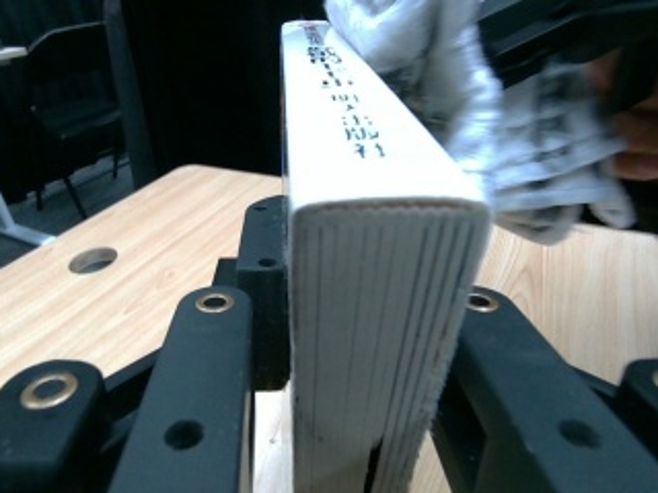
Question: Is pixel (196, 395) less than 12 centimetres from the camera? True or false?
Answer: True.

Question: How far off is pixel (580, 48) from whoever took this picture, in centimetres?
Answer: 13.3 centimetres.

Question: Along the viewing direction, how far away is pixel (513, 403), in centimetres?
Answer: 5.6 centimetres.

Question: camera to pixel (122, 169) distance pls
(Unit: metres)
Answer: 2.282 metres.

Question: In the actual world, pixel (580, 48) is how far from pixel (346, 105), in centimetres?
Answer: 9.5 centimetres.

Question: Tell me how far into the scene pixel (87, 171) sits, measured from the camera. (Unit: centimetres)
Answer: 223.9 centimetres.

